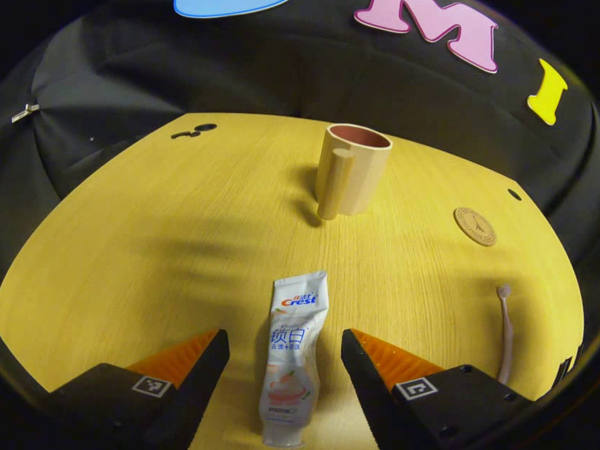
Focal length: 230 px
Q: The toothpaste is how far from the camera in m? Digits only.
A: 0.126
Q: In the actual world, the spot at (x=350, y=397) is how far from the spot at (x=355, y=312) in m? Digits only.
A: 0.087
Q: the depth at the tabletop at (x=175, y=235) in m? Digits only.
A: 0.224
